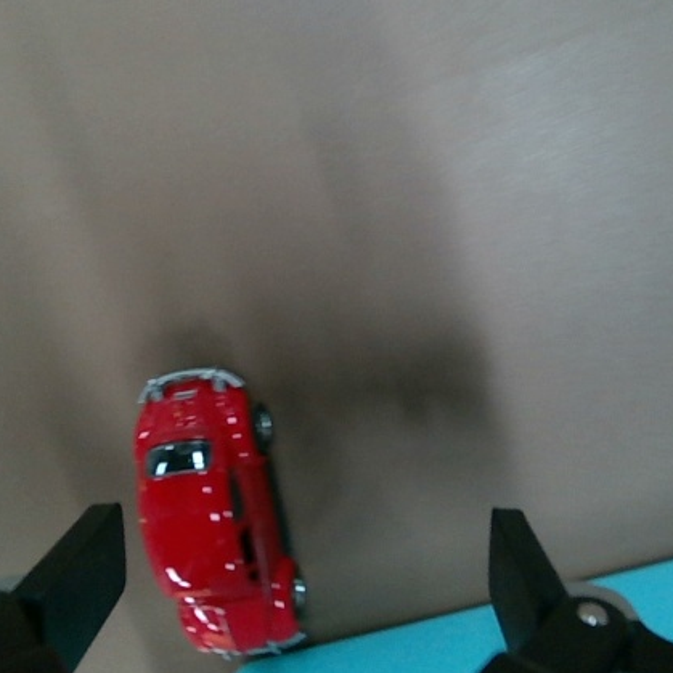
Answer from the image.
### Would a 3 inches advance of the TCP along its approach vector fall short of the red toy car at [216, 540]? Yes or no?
No.

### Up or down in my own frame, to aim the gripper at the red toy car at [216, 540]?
Down.

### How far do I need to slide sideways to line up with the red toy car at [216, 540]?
Left: 33 millimetres.

